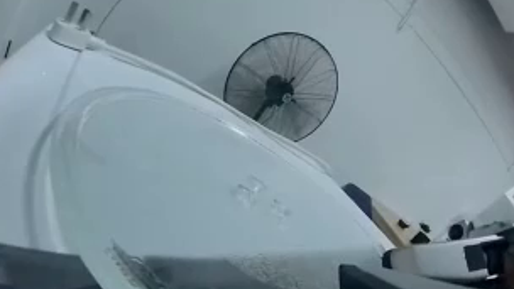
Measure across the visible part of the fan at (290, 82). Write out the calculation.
Physical size ≈ 66.0 cm
Edges: (241, 54), (332, 107)
Apparent size = √((332 − 241)² + (107 − 54)²) = 105 px
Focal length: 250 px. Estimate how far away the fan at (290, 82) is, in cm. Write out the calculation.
Distance from the camera = focal length × physical size / apparent size = 250 × 66.0 / 105 = 157.1 cm
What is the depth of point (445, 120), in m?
2.034
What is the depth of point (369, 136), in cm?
201.7
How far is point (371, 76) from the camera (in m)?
1.838
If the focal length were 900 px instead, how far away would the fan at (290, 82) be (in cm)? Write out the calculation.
Distance from the camera = focal length × physical size / apparent size = 900 × 66.0 / 105 = 565.7 cm
